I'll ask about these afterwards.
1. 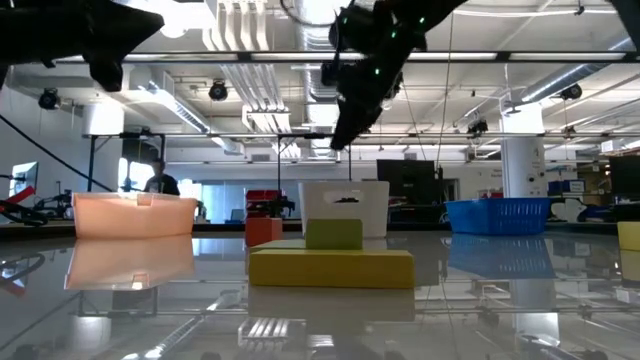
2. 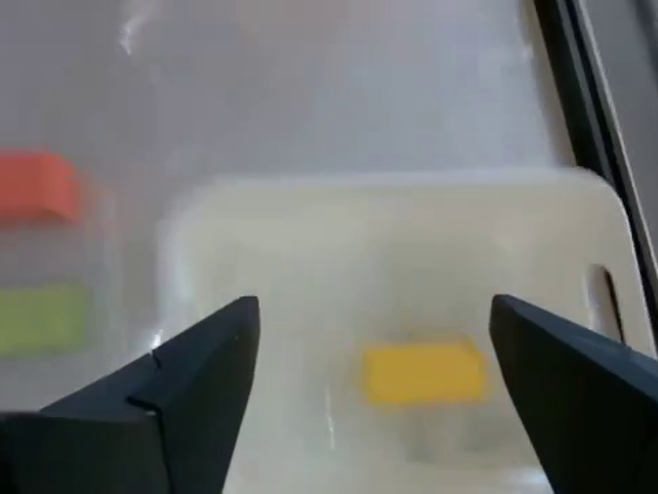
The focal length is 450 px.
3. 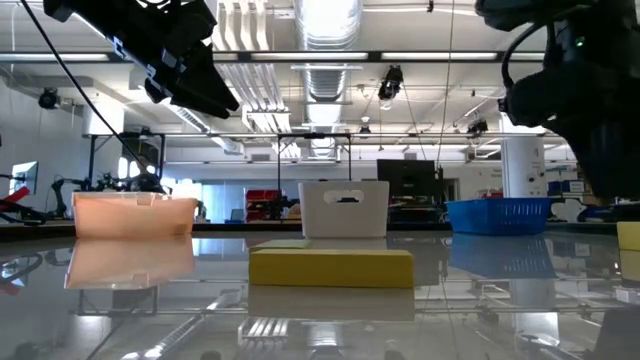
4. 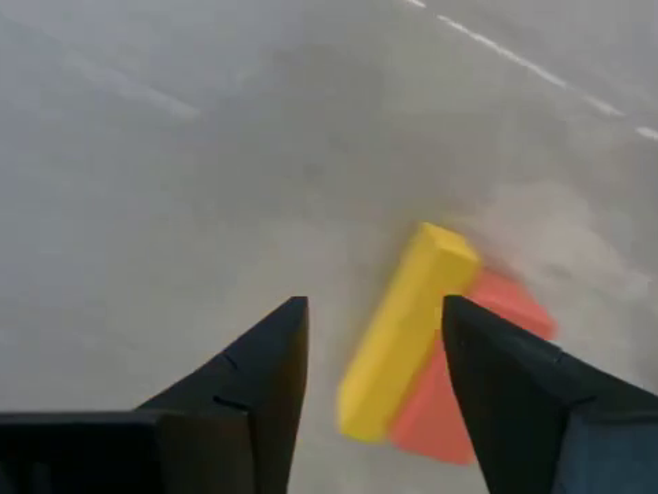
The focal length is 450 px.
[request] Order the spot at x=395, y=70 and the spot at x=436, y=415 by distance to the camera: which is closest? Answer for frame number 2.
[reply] the spot at x=436, y=415
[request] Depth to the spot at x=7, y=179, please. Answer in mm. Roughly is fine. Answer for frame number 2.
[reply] 205mm
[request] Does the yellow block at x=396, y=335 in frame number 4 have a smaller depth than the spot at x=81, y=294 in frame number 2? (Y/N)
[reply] Y
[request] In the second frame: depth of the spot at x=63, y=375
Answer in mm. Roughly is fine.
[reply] 223mm
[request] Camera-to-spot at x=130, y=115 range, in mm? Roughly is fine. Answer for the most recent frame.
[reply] 138mm
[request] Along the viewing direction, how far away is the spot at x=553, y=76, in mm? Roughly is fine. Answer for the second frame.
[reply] 301mm
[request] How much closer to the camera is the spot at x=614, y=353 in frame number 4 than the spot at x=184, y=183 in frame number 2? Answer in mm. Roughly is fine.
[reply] 91mm
